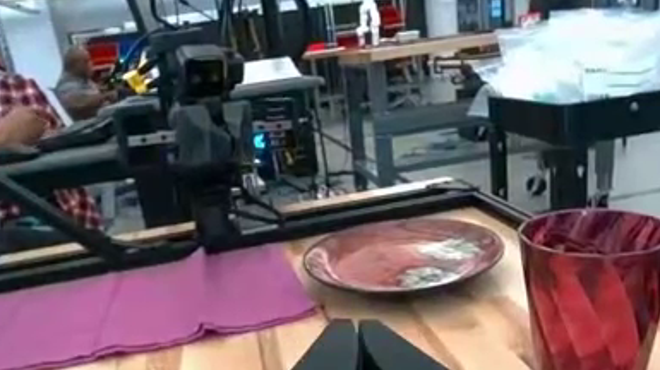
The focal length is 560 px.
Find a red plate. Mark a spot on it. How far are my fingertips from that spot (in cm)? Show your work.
Where the fingertips would meet: at (357, 347), depth ≈ 10.9 cm
Red plate: at (407, 256), depth ≈ 62.4 cm
Ahead = object depth - fingertip depth = 62.4 - 10.9 = 51.5 cm
Right of the fingertips ≈ 10.5 cm
Down from the fingertips ≈ -1.4 cm
Distance = sqrt(ahead^2 + right^2 + down^2) = sqrt(51.5^2 + 10.5^2 + (-1.4)^2) = 52.6 cm
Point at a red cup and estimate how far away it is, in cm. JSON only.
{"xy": [616, 259], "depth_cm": 32.2}
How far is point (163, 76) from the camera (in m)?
0.608
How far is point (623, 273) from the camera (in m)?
0.325
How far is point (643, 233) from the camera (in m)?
0.370
